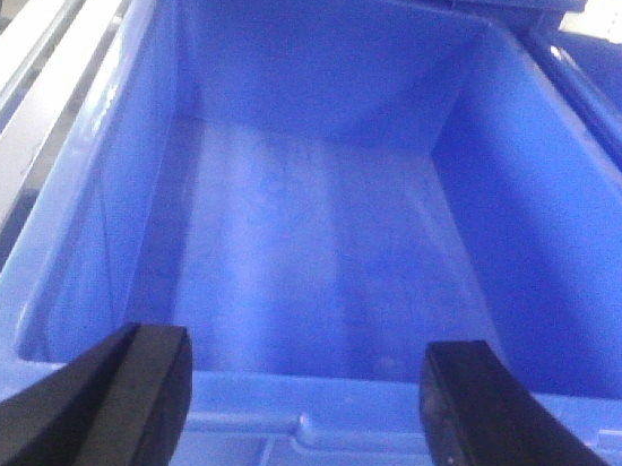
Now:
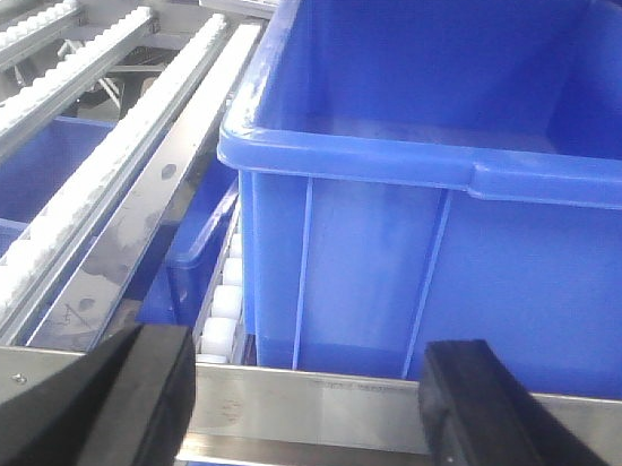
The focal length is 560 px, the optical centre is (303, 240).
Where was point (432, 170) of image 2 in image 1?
[246, 423]
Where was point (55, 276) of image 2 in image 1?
out of view
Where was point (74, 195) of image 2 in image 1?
out of view
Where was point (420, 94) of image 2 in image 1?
[303, 104]
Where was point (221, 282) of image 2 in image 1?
hidden
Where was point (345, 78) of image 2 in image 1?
[219, 80]
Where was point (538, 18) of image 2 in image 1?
[433, 35]
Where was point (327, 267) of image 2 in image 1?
out of view
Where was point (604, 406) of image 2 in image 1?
out of view
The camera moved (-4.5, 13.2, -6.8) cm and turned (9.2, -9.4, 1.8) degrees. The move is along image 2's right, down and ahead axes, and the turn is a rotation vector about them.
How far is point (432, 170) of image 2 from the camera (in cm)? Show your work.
Match in image 1: (246, 423)
Lens distortion: small
With the camera's turn undone = (246, 423) rotated by (-9.2, 9.4, -1.8) degrees = (345, 529)
Parallax in y = 529 − 170 = 359 px
Pixels from centre = 529 − 240 = 289 px
Depth = (focal length × move down − pixels from centre × move ahead) / parallax = (560 × 13.2 − 289 × (-6.8)) / 359 = (7392 − (-1965.2)) / 359 = 9357.2 / 359 = 26.1 cm
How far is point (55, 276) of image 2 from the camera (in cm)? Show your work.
Match in image 1: out of view, so can't triangulate
Depth by eye ≈ 43.4 cm
